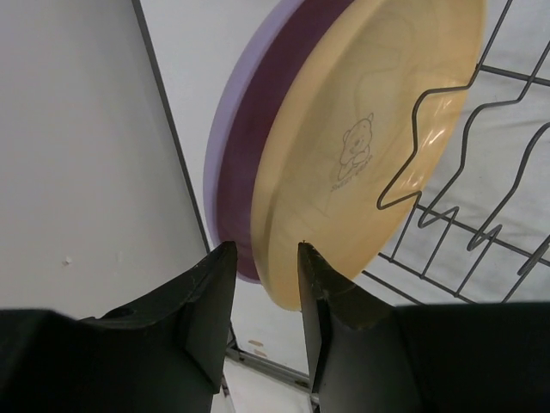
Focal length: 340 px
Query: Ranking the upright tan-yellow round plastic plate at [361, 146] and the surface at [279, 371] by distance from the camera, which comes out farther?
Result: The surface at [279, 371]
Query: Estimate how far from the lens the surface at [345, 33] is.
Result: 106 mm
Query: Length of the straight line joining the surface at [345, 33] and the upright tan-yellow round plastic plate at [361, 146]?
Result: 87 mm
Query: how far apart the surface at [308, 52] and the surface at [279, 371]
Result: 498 mm
